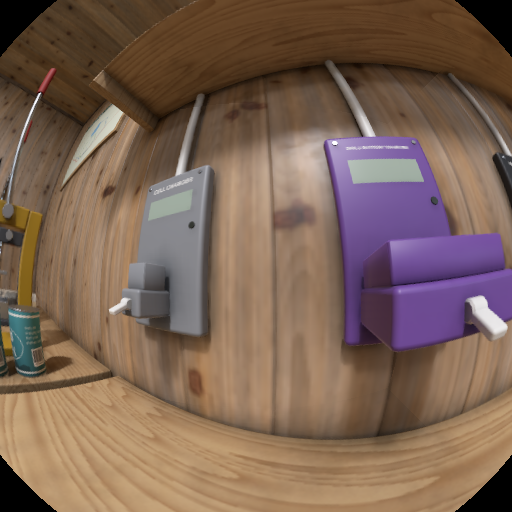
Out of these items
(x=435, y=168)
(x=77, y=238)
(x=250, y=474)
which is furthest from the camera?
(x=77, y=238)

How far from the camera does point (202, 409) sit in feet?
0.632

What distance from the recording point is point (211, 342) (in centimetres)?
20.5

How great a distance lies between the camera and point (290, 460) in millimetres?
110

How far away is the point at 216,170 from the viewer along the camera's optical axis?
0.246 meters

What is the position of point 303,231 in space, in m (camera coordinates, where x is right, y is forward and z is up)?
(0.048, 0.191, 0.025)

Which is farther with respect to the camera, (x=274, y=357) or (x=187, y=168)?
(x=187, y=168)

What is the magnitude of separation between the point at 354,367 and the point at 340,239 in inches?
4.87

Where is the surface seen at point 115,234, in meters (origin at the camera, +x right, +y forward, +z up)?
(-0.276, 0.313, 0.042)

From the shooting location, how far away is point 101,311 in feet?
0.979

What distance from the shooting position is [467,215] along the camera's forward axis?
12.4 centimetres

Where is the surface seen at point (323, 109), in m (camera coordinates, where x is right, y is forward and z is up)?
(0.094, 0.208, 0.205)

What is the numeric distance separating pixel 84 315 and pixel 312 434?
51.8 cm

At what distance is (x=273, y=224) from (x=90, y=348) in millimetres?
493

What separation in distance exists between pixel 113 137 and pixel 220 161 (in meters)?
0.572

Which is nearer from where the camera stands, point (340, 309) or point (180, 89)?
point (340, 309)

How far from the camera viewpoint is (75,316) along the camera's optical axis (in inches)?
14.00

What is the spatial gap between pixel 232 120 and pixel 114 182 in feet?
1.066

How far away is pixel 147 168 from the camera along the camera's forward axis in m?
0.314

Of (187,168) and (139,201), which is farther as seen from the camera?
(139,201)

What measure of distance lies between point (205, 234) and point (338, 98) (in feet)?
0.896

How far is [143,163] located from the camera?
32.5cm

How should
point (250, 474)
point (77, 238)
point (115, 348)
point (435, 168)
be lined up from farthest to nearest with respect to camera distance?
point (77, 238) > point (115, 348) > point (435, 168) > point (250, 474)
